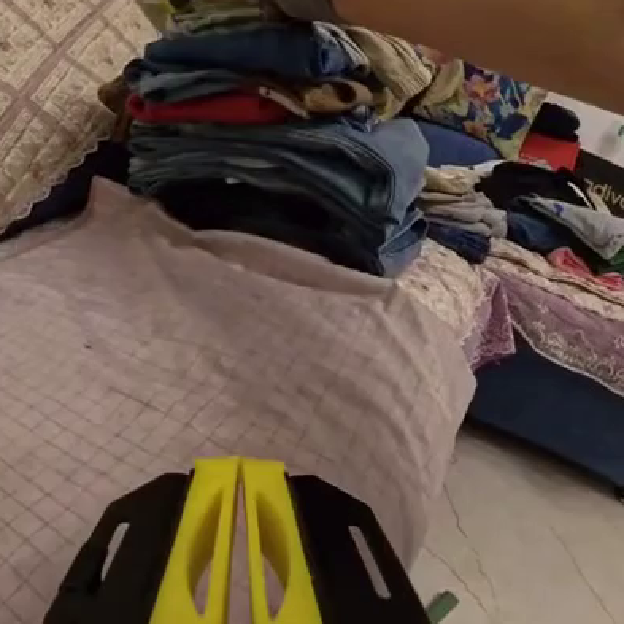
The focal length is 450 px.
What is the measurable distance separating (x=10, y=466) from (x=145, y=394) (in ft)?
0.566

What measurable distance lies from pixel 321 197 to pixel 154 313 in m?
0.351

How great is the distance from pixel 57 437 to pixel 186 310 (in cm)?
30.0

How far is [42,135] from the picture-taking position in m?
0.833

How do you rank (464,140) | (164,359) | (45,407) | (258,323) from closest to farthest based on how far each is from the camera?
(45,407) → (164,359) → (258,323) → (464,140)

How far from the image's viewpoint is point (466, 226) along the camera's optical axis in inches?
54.38

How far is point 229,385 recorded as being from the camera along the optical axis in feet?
1.709

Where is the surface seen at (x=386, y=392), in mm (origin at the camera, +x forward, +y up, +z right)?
(590, -103, 100)

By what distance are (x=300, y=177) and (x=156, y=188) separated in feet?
1.013

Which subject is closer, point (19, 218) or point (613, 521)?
point (19, 218)

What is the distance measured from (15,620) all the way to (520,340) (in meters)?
1.556

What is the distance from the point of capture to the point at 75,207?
951mm

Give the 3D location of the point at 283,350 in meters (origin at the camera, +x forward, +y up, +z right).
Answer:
(0.610, -0.051, -0.038)

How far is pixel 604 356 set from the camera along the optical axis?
1.342 m

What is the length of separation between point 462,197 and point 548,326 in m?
0.489

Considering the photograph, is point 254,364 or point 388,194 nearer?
point 254,364

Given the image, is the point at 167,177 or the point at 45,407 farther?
the point at 167,177

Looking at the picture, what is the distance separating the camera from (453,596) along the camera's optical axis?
1.082 m

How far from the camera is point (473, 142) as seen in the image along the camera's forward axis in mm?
2657

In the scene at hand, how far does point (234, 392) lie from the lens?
0.511 metres

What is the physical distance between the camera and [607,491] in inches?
65.08

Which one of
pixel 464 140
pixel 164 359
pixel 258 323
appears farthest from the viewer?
pixel 464 140

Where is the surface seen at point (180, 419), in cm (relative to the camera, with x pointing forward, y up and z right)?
(45.3, -11.1, -14.1)
